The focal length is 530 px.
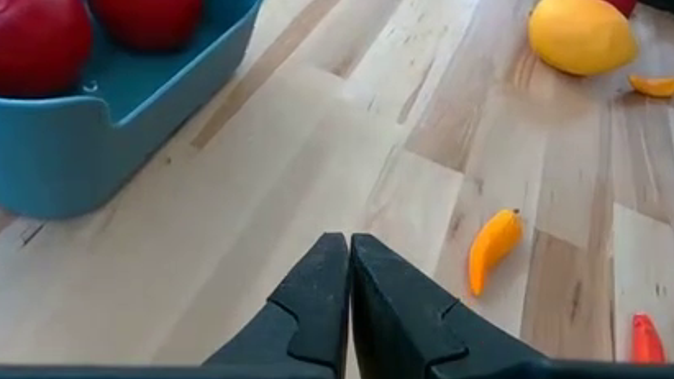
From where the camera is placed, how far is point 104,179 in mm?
223

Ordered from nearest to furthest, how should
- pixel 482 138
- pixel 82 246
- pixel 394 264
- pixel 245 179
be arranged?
1. pixel 394 264
2. pixel 82 246
3. pixel 245 179
4. pixel 482 138

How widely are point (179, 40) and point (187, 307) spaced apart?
0.17 metres

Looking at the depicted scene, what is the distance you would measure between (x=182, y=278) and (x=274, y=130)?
4.33 inches

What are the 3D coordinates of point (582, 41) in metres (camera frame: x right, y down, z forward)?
(0.179, -0.108, 0.393)

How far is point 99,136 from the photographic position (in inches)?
7.72

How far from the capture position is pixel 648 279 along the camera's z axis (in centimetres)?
28.9

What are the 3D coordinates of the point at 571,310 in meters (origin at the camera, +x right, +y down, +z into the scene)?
(0.111, 0.058, 0.262)

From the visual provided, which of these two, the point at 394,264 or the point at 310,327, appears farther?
the point at 394,264

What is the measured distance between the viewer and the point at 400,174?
0.30 m

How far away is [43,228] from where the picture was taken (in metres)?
0.23

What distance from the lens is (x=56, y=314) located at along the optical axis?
202 millimetres

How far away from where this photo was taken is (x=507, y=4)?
1.620 ft

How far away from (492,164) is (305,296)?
0.889 ft

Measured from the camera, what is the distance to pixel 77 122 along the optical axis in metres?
0.18

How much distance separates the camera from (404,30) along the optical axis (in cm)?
41.8

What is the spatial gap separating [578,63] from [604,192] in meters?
0.12

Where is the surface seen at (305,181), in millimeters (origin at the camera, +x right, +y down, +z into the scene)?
(-17, -5, 282)

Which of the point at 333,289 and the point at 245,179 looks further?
the point at 245,179

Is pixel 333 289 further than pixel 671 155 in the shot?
No

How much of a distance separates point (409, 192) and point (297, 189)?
6.2 cm

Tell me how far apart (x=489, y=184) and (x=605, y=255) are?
70 mm

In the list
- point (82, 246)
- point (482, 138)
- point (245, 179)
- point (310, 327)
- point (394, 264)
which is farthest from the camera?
point (482, 138)
